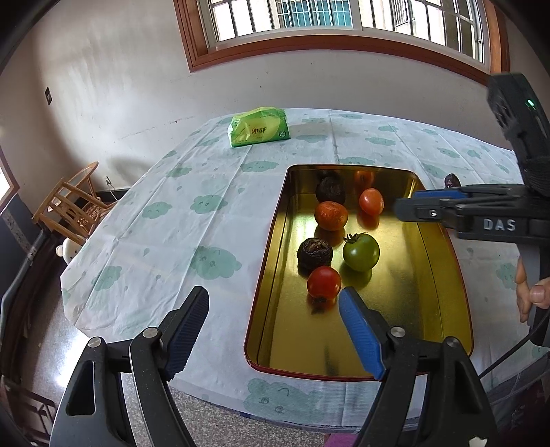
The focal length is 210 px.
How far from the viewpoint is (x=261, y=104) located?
2.673 ft

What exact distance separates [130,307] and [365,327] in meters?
0.255

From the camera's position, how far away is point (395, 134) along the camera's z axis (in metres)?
0.418

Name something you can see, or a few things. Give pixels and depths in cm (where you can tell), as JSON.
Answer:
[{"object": "green tomato", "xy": [361, 251], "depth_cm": 18.4}, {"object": "red tomato", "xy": [324, 282], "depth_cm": 17.5}, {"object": "gold tray", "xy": [433, 295], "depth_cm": 16.6}, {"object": "wooden chair", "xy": [69, 206]}, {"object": "green tissue pack", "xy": [260, 127], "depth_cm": 41.8}, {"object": "orange-red tomato", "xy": [371, 201], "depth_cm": 23.4}]

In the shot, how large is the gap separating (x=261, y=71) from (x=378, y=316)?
95.6cm

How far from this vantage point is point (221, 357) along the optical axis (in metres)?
0.164

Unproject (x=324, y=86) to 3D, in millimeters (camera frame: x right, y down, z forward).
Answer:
(207, -600, 689)

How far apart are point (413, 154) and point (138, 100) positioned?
1.365 meters

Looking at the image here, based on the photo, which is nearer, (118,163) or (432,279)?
(432,279)

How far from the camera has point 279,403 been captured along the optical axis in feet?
0.430

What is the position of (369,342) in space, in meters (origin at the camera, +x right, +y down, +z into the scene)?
(0.039, 0.044, 0.072)

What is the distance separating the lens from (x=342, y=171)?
0.256 meters

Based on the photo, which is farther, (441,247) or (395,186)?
(395,186)

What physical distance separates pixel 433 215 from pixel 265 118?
395mm

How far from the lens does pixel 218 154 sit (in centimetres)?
43.5

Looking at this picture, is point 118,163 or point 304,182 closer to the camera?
point 304,182

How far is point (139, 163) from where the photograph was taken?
4.111 feet

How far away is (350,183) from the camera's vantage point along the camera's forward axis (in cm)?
26.4
